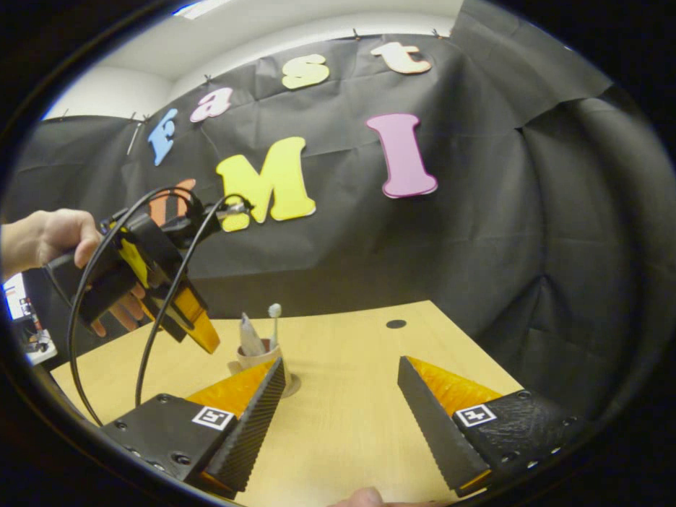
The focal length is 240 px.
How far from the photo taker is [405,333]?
51.3 centimetres

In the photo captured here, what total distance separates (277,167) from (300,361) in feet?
2.197

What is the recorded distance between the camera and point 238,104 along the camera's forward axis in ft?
2.445

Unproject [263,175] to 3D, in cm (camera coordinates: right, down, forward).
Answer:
(-25.8, -31.0, 73.8)

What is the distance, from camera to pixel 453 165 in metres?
0.605

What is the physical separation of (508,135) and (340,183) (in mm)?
649

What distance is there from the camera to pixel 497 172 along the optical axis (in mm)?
574

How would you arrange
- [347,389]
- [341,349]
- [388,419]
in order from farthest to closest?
[341,349] > [347,389] > [388,419]

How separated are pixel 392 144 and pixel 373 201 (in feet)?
0.714

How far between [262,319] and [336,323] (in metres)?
0.284

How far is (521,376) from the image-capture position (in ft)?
1.846

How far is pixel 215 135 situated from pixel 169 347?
927 mm

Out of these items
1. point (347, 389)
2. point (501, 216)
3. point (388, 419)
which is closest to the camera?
point (388, 419)

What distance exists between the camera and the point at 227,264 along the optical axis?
2.539ft

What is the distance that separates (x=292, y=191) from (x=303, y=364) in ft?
1.883

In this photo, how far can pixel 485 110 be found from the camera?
1.819 ft

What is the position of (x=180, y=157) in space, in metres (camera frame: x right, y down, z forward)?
(-0.733, -0.512, 0.802)

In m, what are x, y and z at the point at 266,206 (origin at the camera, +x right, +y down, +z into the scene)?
(-0.243, -0.182, 0.743)

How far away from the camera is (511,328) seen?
2.028 feet

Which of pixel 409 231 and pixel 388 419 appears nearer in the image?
pixel 388 419

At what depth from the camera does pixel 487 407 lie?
5.9 cm

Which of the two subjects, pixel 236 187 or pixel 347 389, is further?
pixel 236 187

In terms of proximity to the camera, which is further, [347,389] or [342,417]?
[347,389]
